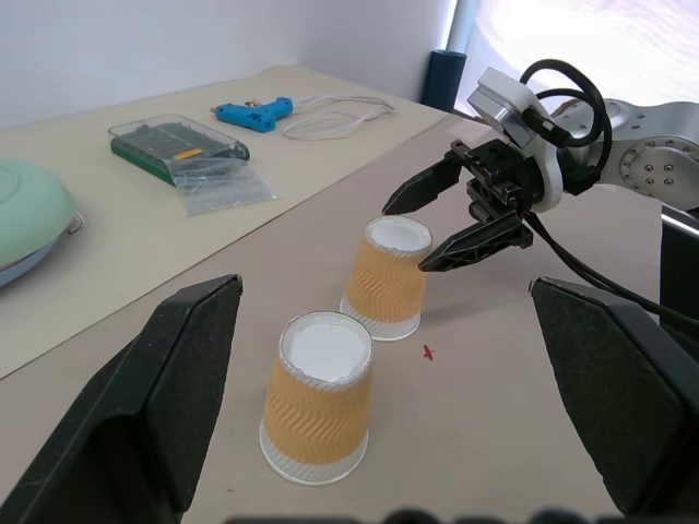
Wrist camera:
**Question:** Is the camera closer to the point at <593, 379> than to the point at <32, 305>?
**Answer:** Yes.

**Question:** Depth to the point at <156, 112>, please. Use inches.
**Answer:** 26.9 inches.

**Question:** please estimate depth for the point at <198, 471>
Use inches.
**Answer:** 3.0 inches.

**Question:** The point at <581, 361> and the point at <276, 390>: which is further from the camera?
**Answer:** The point at <276, 390>.

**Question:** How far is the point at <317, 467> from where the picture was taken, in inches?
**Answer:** 9.3 inches.

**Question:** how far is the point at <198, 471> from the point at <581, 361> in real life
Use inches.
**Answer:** 2.9 inches.

